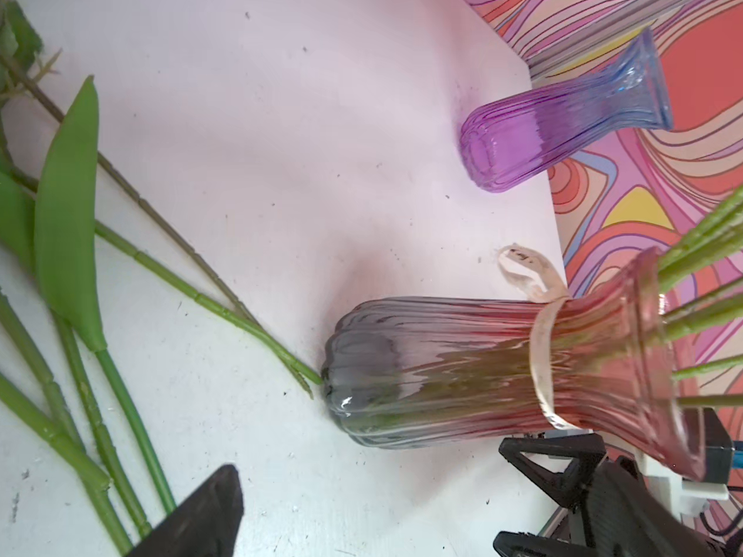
Is a small leftward camera yaw a good way to centre the vase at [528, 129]?

no

If the gripper moves right in the camera's view, relative to the vase is it heading toward it or away from it?

toward it

